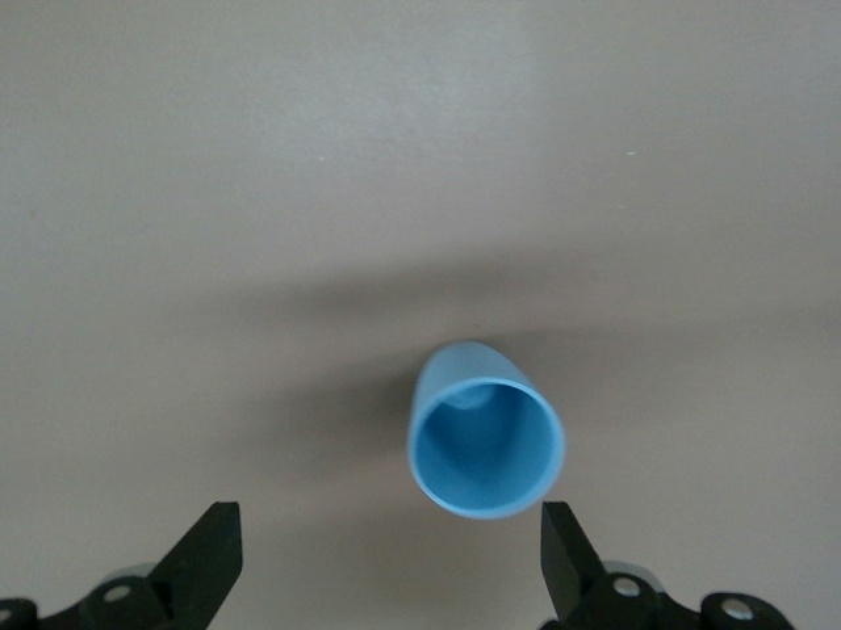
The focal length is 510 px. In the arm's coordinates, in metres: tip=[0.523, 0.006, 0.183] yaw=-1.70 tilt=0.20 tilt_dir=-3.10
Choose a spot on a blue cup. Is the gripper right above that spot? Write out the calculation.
Blue cup: pixel (486, 436)
Going straight down, the gripper lands at: (399, 337)
Error right in the picture ≈ 0.057 m
Error up in the picture ≈ -0.064 m
Picture right, in the arm's axes = (cos(yaw), sin(yaw)) = (cos(-1.70), sin(-1.70)) = (-0.129, -0.992)
Picture up, in the arm's axes = (-sin(yaw), cos(yaw)) = (0.992, -0.129)
Move = error right × picture right + error up × picture up = 0.057 × (-0.129, -0.992) + (-0.064) × (0.992, -0.129) = (-0.071, -0.048) m
New position = tip + move = (0.523, 0.006) + (-0.071, -0.048) = (0.452, -0.042) m
Distance to move = √((-0.071)² + (-0.048)²) = 0.086 m
Lined up (within 0.02 m)? 0.086 ≥ 0.02, so no
